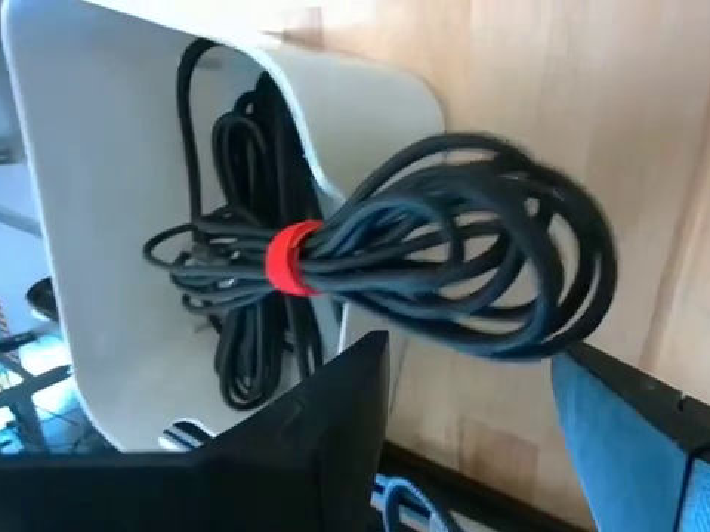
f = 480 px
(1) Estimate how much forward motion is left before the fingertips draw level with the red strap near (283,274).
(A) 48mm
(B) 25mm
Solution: (B) 25mm
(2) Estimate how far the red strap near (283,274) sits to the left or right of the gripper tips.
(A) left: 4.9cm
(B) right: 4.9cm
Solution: (A) left: 4.9cm
